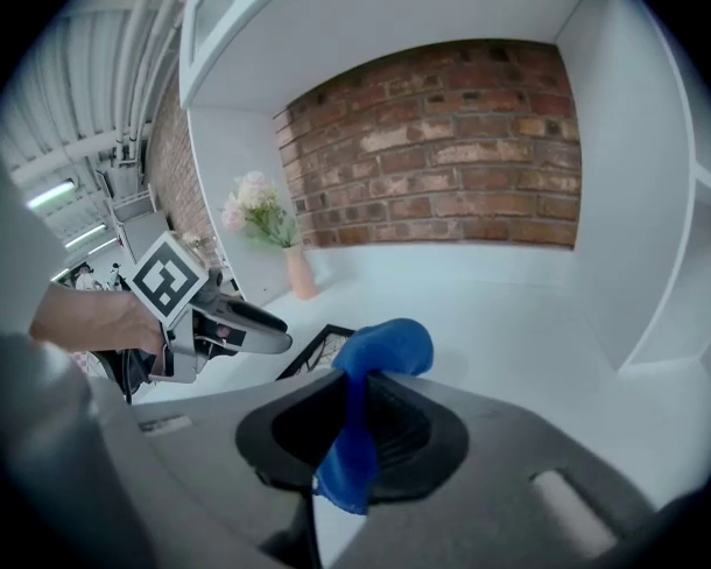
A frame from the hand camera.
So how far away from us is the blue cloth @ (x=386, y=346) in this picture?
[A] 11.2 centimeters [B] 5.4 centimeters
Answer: [A] 11.2 centimeters
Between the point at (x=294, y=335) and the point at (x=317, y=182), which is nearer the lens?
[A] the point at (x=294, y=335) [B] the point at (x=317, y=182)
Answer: [A] the point at (x=294, y=335)
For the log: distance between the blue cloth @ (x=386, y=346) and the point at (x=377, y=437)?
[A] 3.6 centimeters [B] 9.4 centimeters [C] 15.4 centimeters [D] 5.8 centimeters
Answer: [D] 5.8 centimeters
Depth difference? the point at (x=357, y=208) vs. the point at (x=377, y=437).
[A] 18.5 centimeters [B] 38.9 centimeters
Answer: [B] 38.9 centimeters
